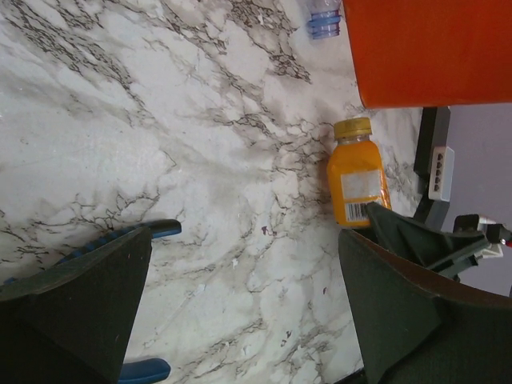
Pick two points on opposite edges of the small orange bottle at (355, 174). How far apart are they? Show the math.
Physical size ≈ 11.4 cm
Endpoints: (345, 120), (365, 225)
Apparent size = √((365 − 345)² + (225 − 120)²) = 107 px
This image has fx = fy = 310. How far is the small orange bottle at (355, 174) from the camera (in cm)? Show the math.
Depth = focal length × physical size ÷ apparent size = 310 × 11.4 ÷ 107 = 33.0 cm
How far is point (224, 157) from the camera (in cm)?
26.8
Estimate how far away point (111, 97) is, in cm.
19.8
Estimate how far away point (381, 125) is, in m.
0.484
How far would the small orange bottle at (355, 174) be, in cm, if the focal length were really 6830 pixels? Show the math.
Depth = focal length × physical size ÷ apparent size = 6830 × 11.4 ÷ 107 = 727.7 cm
